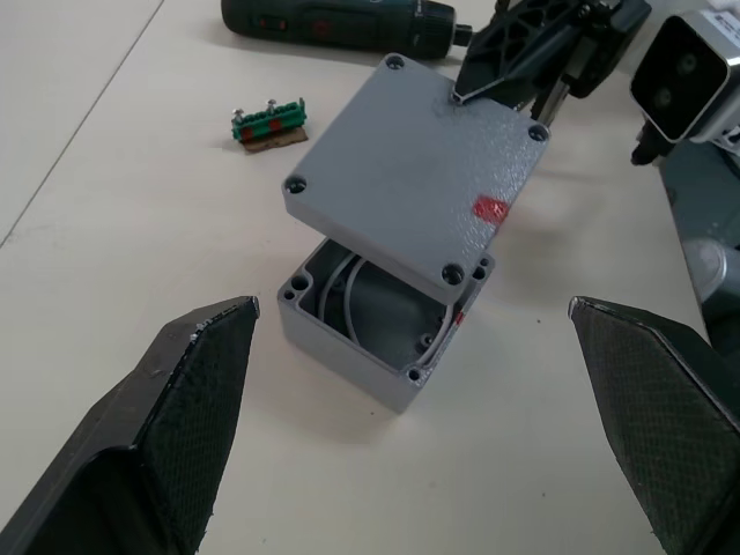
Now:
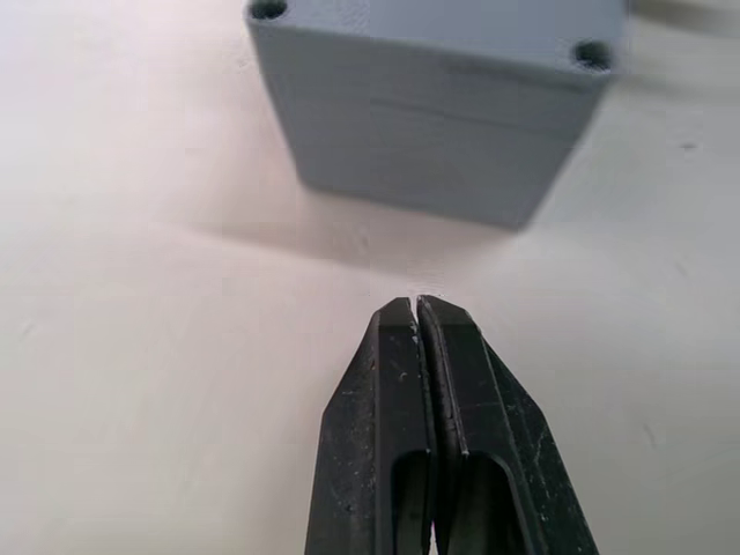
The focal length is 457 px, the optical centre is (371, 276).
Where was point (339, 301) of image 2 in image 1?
[373, 461]
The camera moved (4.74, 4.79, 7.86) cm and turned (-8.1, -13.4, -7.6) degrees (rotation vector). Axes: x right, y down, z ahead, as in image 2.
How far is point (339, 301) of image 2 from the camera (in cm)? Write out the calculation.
Same point in image 1: (373, 461)
Lens distortion: small
With the camera's turn undone = (373, 461) rotated by (8.1, 13.4, 7.6) degrees = (459, 398)
Disparity in x = 459 - 339 = 120 px
Pixels from centre = 459 - 371 = 88 px
Depth = (focal length * move right - pixels from centre * move ahead) / disparity = (457 * 4.74 - 88 * 7.86) / 120 = (2166.18 - 691.68) / 120 = 1474.5 / 120 = 12.3 cm
